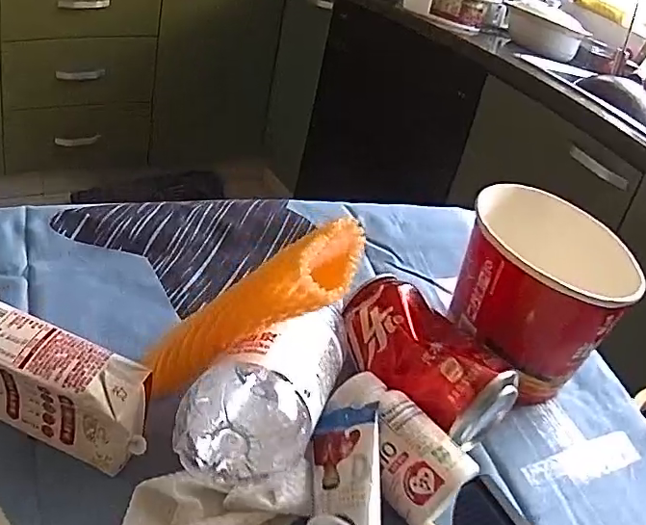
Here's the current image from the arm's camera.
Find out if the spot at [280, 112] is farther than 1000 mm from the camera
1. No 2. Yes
2. Yes
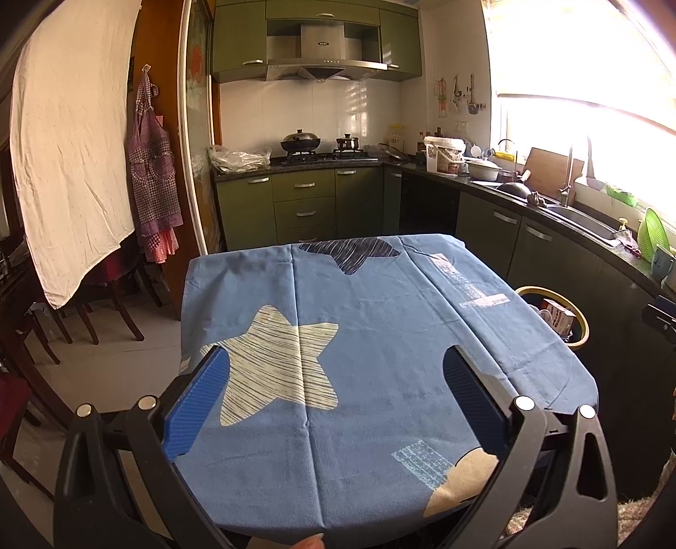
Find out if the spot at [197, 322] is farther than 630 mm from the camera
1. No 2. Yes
1. No
